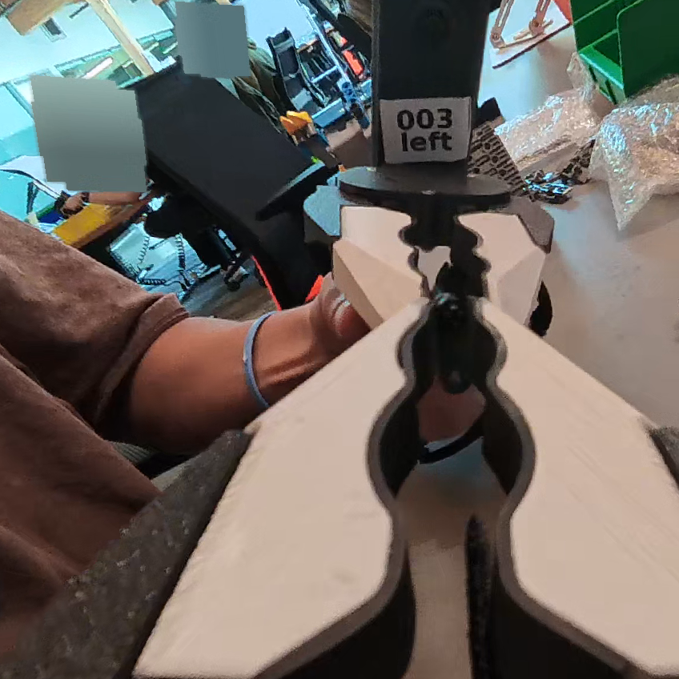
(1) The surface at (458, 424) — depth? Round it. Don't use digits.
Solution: twenty-eight centimetres
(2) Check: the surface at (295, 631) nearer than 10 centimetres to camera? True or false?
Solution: true
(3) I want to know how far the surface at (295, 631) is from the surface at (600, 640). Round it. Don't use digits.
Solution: three centimetres
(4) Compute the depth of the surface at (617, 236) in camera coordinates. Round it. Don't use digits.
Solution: forty-one centimetres
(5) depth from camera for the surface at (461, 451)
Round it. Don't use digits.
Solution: thirty-three centimetres
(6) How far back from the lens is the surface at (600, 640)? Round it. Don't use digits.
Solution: six centimetres
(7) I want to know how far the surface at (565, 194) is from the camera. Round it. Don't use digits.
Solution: fifty centimetres
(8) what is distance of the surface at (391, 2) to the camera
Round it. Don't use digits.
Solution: twenty-five centimetres
